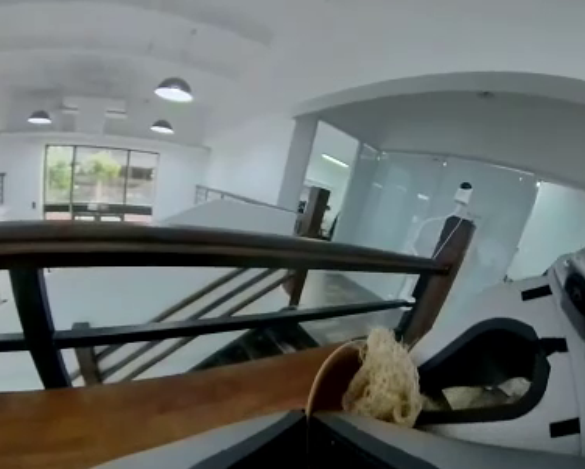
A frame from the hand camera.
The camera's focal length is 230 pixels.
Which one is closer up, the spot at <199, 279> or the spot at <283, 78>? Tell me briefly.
the spot at <199, 279>
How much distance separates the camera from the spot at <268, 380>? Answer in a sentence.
I'd estimate 0.45 meters.
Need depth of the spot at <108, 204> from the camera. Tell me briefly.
Around 5.97 meters.
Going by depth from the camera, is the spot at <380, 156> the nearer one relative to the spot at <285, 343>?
no
